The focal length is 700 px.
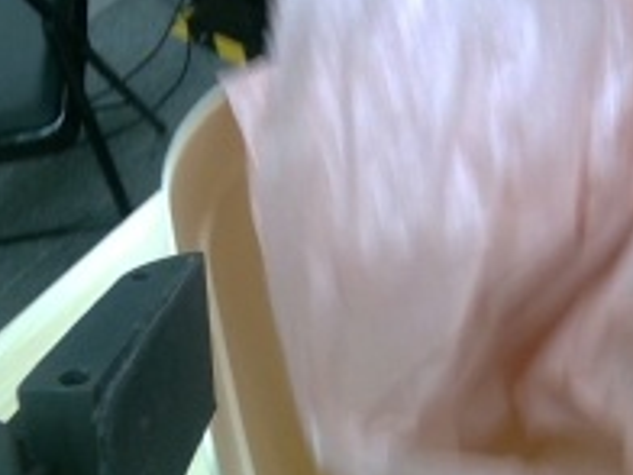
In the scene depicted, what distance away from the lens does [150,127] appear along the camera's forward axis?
1516 mm

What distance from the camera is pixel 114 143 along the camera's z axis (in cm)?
150.4

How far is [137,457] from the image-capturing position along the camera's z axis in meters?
0.079

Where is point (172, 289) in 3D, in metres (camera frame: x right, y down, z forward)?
(-0.019, 0.007, 0.095)

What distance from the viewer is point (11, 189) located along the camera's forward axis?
146.7 cm

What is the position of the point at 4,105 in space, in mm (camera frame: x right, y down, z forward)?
(-421, -179, 983)

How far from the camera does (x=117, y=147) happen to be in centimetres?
149.9

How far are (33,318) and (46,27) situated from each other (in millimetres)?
566

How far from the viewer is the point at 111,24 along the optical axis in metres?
1.743

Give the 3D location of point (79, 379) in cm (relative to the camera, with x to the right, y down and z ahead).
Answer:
(-2.5, 1.5, 7.5)

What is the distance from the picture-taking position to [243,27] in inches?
63.89

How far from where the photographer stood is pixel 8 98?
990 millimetres

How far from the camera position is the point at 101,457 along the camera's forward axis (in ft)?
0.235
